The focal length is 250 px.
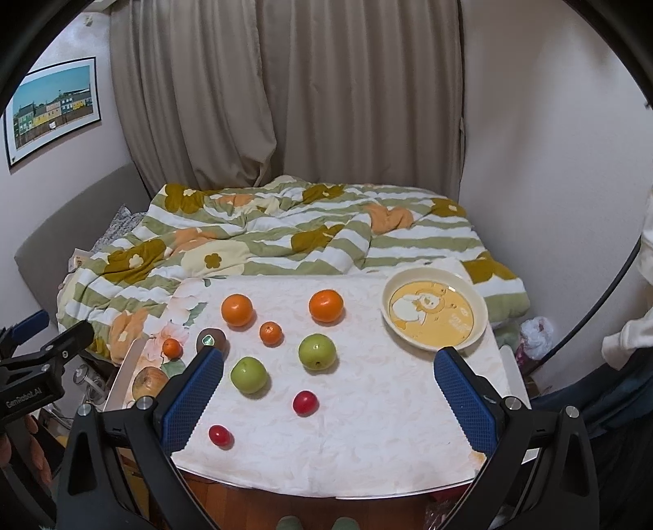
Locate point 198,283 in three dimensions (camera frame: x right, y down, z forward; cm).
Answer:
(-29.4, 1.1, 52.2)

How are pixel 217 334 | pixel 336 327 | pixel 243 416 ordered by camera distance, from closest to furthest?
pixel 243 416, pixel 217 334, pixel 336 327

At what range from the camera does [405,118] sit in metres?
1.17

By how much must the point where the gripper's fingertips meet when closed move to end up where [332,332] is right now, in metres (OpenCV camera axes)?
(0.009, 0.053, 0.284)

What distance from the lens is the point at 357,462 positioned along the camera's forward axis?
250mm

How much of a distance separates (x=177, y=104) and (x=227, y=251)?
106.3 centimetres

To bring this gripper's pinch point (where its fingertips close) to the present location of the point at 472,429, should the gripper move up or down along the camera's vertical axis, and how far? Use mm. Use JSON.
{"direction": "down", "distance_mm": 19}

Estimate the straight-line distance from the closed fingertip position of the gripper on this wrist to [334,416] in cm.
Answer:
23.0

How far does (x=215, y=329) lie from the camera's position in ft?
1.25

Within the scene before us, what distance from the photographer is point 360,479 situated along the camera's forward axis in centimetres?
23.2

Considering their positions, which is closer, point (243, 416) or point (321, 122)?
point (243, 416)

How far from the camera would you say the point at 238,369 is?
315 millimetres

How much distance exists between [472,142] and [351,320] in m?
1.25

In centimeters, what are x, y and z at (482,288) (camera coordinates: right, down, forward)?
(43.1, 2.5, 60.2)

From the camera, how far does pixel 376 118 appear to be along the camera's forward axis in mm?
1193

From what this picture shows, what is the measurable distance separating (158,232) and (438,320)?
1211 mm

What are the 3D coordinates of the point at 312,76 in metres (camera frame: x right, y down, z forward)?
(-0.081, -1.130, 1.058)

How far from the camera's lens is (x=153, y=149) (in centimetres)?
120.1

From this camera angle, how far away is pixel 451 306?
0.43m

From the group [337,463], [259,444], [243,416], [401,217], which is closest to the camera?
[337,463]

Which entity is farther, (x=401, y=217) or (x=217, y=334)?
(x=401, y=217)

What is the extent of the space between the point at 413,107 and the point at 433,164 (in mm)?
389

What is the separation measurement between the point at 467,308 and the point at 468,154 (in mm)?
1144

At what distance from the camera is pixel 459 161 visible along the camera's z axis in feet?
3.93

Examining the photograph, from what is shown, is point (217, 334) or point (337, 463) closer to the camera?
point (337, 463)

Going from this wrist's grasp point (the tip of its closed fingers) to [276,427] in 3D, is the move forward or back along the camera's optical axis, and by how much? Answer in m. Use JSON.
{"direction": "forward", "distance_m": 0.162}

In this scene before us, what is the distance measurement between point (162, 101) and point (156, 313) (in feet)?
4.29
